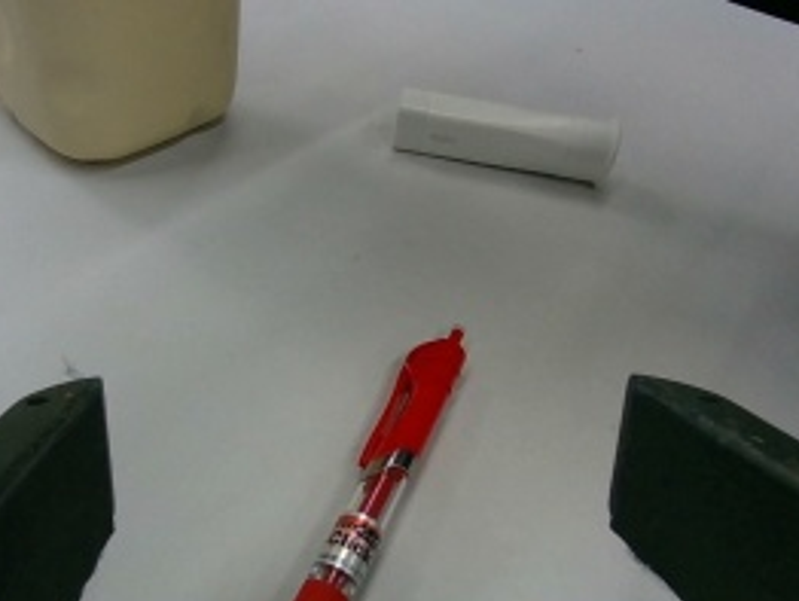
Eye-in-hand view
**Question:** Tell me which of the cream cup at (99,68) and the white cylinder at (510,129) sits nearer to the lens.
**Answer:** cream cup

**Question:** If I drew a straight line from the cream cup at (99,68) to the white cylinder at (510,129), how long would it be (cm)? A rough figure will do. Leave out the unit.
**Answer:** 16

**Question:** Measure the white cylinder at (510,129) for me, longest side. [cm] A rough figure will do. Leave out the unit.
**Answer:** 9

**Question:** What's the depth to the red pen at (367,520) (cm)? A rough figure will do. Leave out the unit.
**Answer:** 16

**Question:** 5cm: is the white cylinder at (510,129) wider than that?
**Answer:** No

